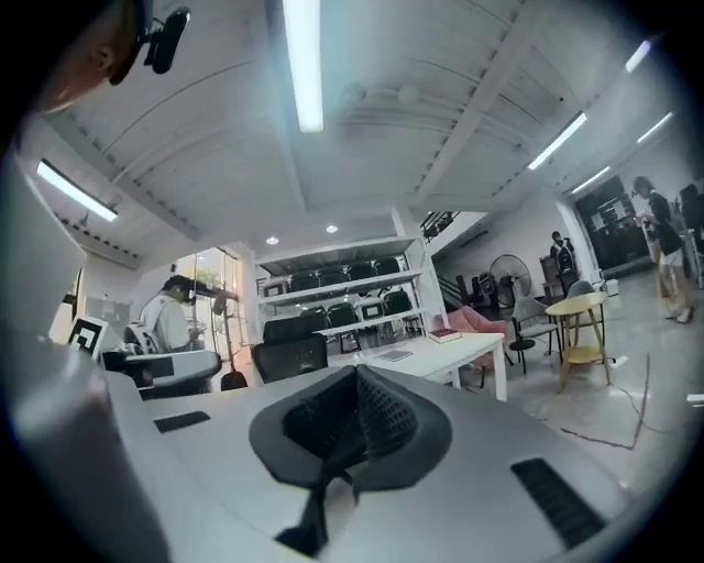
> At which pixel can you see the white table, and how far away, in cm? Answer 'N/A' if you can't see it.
<441, 353>, 97 cm
